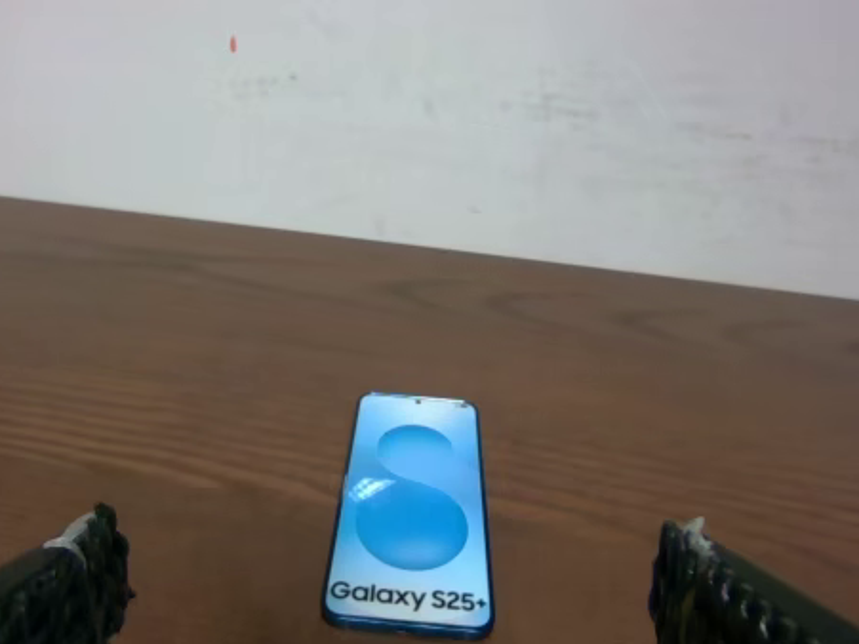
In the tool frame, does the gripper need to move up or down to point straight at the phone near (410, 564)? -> Down.
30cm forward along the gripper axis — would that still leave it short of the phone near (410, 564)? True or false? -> False.
